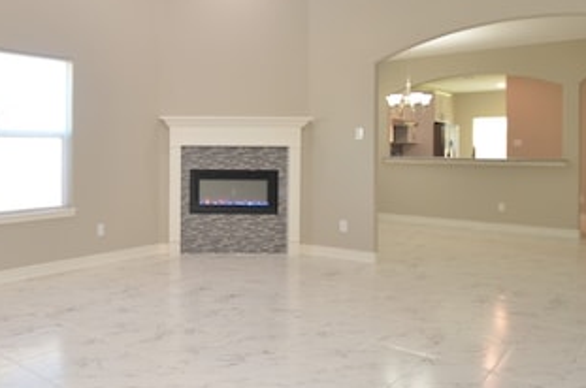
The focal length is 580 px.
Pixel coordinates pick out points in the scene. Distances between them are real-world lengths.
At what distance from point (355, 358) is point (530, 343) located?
1.23 meters

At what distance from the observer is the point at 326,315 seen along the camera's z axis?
4.48m

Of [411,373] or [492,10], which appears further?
[492,10]

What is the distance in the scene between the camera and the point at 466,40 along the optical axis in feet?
28.8

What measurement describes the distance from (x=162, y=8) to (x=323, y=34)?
187 centimetres

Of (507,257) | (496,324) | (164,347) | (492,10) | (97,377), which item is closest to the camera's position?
(97,377)

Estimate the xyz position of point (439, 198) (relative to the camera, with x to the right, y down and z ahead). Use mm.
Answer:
(2271, 23, 10187)

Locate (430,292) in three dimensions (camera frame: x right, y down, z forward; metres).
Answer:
(1.11, 0.81, 5.42)

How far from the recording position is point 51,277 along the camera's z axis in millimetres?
5150

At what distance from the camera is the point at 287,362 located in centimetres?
345

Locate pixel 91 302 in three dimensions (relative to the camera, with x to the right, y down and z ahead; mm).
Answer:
(-1572, 846, 4422)

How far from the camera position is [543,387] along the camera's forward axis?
3415 millimetres

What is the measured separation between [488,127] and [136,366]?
11.3m

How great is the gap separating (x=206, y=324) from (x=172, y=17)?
12.6 ft

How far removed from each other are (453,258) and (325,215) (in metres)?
1.50

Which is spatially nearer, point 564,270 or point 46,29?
point 46,29

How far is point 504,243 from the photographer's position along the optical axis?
8535mm

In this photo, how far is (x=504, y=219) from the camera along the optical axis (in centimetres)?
967

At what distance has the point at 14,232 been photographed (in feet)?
16.2

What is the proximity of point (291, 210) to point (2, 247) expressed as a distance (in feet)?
10.7

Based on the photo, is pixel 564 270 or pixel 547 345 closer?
pixel 547 345

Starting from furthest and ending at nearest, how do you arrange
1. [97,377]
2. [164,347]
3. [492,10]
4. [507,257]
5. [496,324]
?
[507,257] → [492,10] → [496,324] → [164,347] → [97,377]

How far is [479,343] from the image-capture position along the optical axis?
407 centimetres
